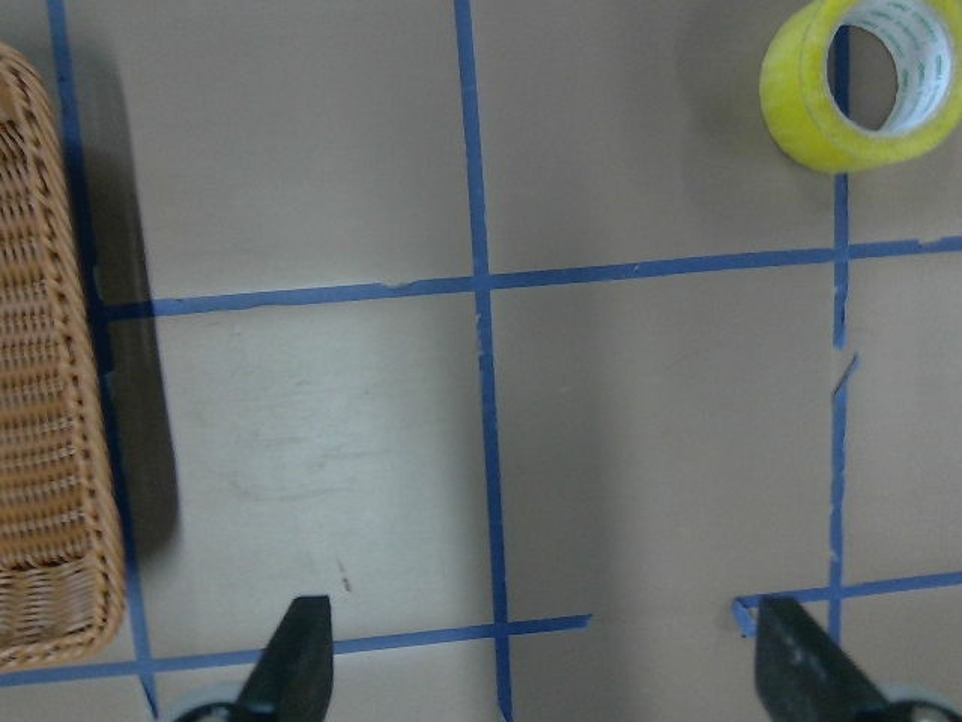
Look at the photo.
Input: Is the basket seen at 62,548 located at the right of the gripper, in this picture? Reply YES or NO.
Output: NO
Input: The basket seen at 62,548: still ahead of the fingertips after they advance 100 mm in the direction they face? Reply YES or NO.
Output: YES
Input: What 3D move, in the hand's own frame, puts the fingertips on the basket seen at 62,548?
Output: 265 mm left / 80 mm down / 248 mm forward
